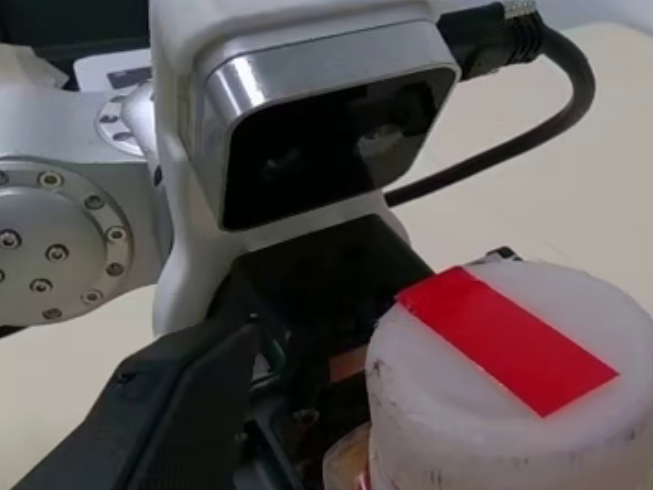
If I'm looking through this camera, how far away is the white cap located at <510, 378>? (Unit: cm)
Approximately 9.0 centimeters.

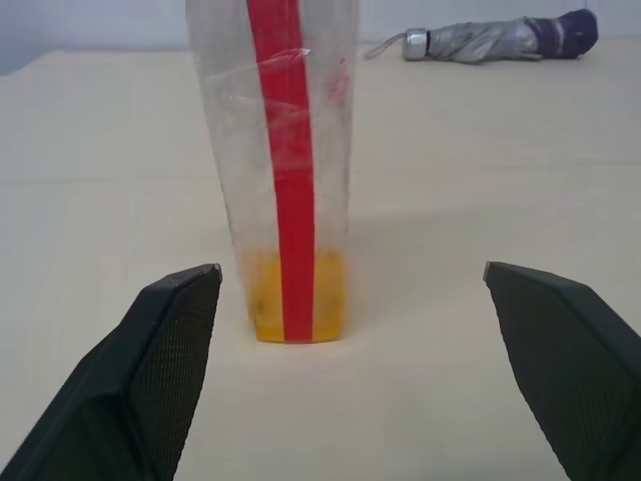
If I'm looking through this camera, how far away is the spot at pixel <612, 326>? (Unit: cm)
Approximately 6.6 centimeters.

